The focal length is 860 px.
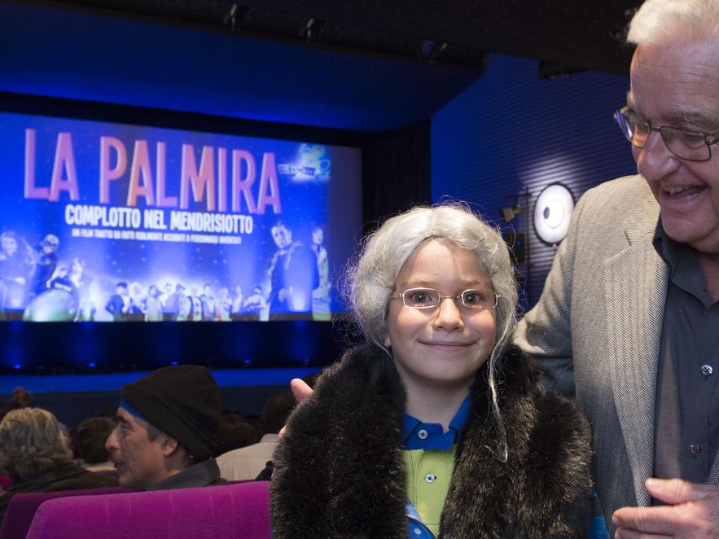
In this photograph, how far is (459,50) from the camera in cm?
1214

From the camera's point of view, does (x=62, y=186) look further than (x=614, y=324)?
Yes

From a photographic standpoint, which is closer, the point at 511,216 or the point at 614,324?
the point at 614,324

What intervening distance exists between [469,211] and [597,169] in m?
8.05

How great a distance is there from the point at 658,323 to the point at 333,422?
1.69 ft

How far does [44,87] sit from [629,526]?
42.3 feet

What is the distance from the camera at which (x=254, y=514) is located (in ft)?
6.14

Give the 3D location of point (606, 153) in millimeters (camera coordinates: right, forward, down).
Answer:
(2618, 9029, -1232)

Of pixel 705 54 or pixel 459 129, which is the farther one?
pixel 459 129

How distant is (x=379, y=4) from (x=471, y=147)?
867cm

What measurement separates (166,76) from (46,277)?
136 inches

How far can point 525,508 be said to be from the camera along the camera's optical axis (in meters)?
1.23

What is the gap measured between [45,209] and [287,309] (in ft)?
13.1

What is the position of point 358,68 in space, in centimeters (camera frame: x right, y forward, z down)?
(0, 1221, -282)

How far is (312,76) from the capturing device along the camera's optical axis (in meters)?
12.4

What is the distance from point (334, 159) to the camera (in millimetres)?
15153

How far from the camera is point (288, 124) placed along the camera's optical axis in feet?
49.4

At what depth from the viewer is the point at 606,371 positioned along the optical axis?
1323 mm

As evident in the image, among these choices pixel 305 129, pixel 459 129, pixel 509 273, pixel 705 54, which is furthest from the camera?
pixel 305 129

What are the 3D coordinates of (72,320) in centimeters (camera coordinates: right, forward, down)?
(-426, 1317, 76)

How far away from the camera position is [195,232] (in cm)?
1365

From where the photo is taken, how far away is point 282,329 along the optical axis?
1518 cm

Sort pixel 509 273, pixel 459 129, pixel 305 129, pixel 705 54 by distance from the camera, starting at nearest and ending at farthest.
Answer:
pixel 705 54 → pixel 509 273 → pixel 459 129 → pixel 305 129
